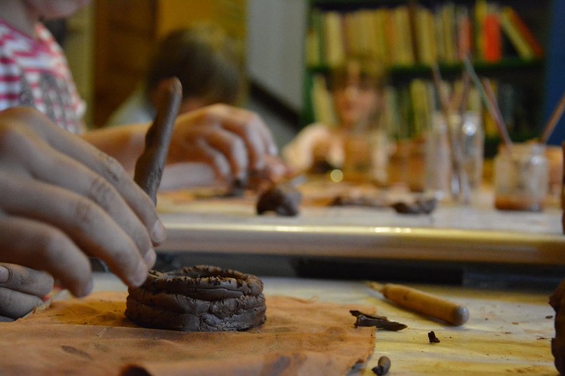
Q1. Hey, which is nearer the camera, the glass jar with liquid at (520, 177) or the point at (278, 69)? Tell me briefly.
A1. The glass jar with liquid at (520, 177), I think.

Q2. I want the one farther from the camera, the book at (402, 36) or the glass jar at (472, 147). Tell me briefly.
A2. That would be the book.

Q3. Of the two, the point at (423, 84) and the point at (535, 243), which is closest to the camera? Tell me briefly.
A3. The point at (535, 243) sits closer.

